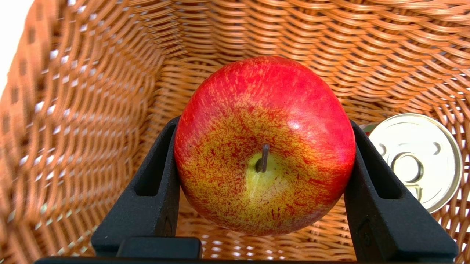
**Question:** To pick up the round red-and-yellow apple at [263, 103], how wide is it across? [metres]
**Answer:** 0.067 metres.

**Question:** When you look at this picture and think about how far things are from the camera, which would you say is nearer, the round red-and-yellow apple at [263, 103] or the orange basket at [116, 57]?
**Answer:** The round red-and-yellow apple.

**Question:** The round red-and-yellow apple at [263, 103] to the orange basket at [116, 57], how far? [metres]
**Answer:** 0.110 metres.

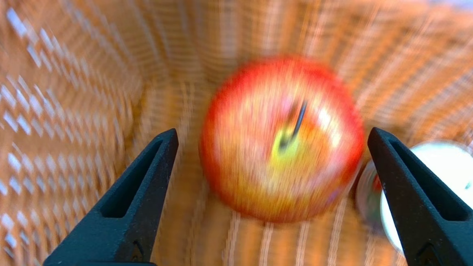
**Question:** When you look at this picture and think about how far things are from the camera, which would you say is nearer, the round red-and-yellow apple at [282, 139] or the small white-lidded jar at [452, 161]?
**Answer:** The round red-and-yellow apple.

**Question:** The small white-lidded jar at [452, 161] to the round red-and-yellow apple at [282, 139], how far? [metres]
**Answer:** 0.108 metres.

